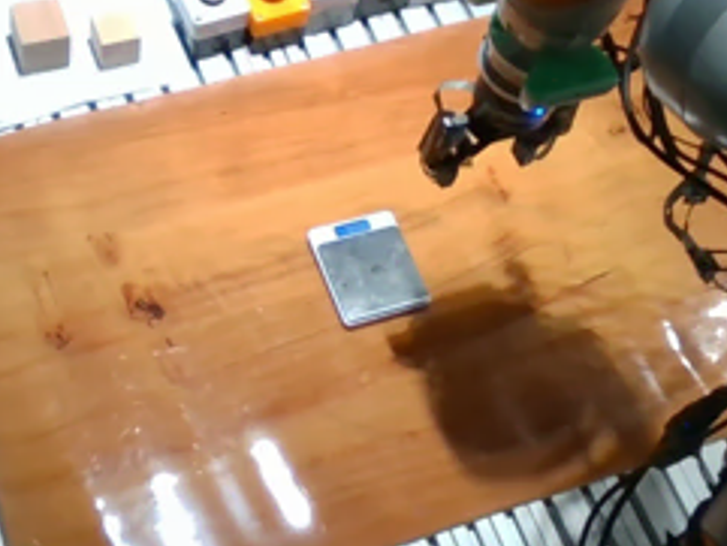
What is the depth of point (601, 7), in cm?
104.9
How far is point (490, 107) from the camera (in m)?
1.214
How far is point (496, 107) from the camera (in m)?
1.207
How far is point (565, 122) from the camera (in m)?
1.290
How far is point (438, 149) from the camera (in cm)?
125.4
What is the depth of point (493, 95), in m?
1.200
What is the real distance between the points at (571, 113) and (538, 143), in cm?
5.1
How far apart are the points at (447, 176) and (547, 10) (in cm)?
27.0
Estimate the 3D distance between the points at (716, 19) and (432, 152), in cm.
44.8
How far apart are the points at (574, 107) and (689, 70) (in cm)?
40.9
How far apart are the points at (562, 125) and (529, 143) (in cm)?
4.6
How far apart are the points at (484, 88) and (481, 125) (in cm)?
4.1
